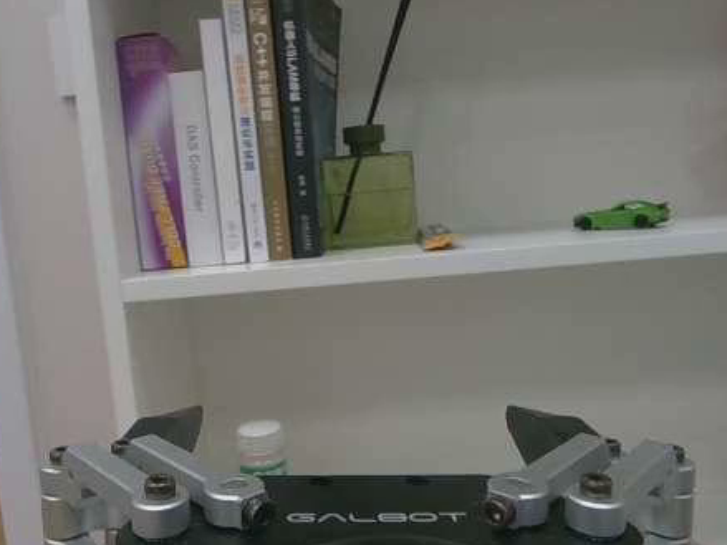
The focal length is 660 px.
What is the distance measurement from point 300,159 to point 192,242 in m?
0.120

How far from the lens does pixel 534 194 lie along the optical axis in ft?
2.510

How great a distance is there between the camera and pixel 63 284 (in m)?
0.754

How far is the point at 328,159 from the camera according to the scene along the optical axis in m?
0.625

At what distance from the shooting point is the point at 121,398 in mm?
521

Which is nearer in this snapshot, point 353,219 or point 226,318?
point 353,219

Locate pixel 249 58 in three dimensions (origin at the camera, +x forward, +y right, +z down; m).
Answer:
(0.547, -0.097, -0.182)

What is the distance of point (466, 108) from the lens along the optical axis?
0.748 meters

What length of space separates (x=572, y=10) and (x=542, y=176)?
0.611 ft

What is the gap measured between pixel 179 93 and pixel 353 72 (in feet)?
0.810

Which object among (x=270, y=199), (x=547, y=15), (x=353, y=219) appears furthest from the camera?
(x=547, y=15)

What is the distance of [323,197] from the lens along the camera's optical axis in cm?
61.4

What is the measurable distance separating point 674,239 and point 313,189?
0.296 m

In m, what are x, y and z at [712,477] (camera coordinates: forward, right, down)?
(0.817, 0.424, 0.250)

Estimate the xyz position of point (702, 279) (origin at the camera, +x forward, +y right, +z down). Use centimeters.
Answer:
(78.7, 39.7, 0.8)

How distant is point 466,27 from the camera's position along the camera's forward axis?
2.417ft

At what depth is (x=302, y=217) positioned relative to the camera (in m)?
0.564

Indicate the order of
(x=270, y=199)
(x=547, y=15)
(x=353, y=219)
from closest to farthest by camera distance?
(x=270, y=199), (x=353, y=219), (x=547, y=15)

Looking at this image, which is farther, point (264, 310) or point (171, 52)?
point (264, 310)

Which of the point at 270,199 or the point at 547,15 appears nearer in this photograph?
the point at 270,199

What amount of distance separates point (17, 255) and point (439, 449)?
1.826 ft

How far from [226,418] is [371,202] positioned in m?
0.331

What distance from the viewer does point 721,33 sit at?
753mm
